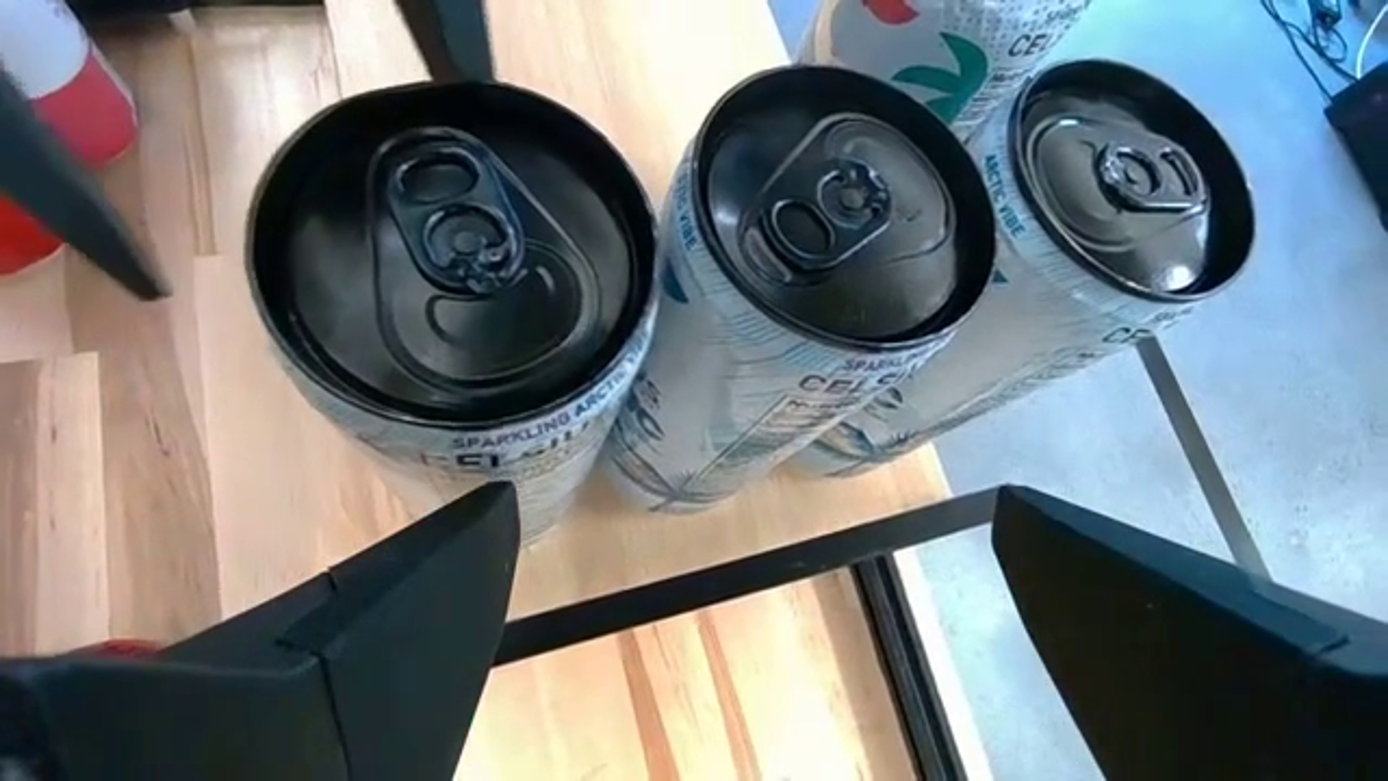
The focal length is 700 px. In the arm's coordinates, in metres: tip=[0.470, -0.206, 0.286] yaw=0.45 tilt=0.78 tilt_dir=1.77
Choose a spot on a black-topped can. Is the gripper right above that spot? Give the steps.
Black-topped can: pixel (450, 250)
Where the gripper would land: (658, 587)
Offset right in the image ≈ -0.050 m
Offset up in the image ≈ 0.030 m
Image right, in the arm's axes = (cos(yaw), sin(yaw)) = (cos(0.45), sin(0.45)) = (0.900, 0.435)
Image up, in the arm's axes = (-sin(yaw), cos(yaw)) = (-0.435, 0.900)
Move = offset right * image right + offset up * image up = -0.050 * (0.900, 0.435) + 0.030 * (-0.435, 0.900) = (-0.058, 0.005) m
Target = tip + move = (0.470, -0.206) + (-0.058, 0.005) = (0.412, -0.201) m
Length of the move = sqrt((-0.058)^2 + 0.005^2) = 0.058 m
Lined up (within 0.02 m)? 0.058 >= 0.02, so no
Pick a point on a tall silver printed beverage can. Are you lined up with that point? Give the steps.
Tall silver printed beverage can: pixel (827, 228)
Where the gripper would land: (658, 587)
Offset right in the image ≈ 0.006 m
Offset up in the image ≈ 0.042 m
Image right, in the arm's axes = (cos(yaw), sin(yaw)) = (cos(0.45), sin(0.45)) = (0.900, 0.435)
Image up, in the arm's axes = (-sin(yaw), cos(yaw)) = (-0.435, 0.900)
Move = offset right * image right + offset up * image up = 0.006 * (0.900, 0.435) + 0.042 * (-0.435, 0.900) = (-0.013, 0.040) m
Target = tip + move = (0.470, -0.206) + (-0.013, 0.040) = (0.457, -0.166) m
Length of the move = sqrt((-0.013)^2 + 0.040^2) = 0.042 m
Lined up (within 0.02 m)? 0.042 >= 0.02, so no
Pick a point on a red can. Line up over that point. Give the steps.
Red can: pixel (55, 66)
Where the gripper would land: (658, 587)
Offset right in the image ≈ -0.276 m
Offset up in the image ≈ 0.240 m
Image right, in the arm's axes = (cos(yaw), sin(yaw)) = (cos(0.45), sin(0.45)) = (0.900, 0.435)
Image up, in the arm's axes = (-sin(yaw), cos(yaw)) = (-0.435, 0.900)
Move = offset right * image right + offset up * image up = -0.276 * (0.900, 0.435) + 0.240 * (-0.435, 0.900) = (-0.353, 0.096) m
Target = tip + move = (0.470, -0.206) + (-0.353, 0.096) = (0.117, -0.110) m
Length of the move = sqrt((-0.353)^2 + 0.096^2) = 0.366 m
Lined up already (within 0.02 m)? 0.366 >= 0.02, so no
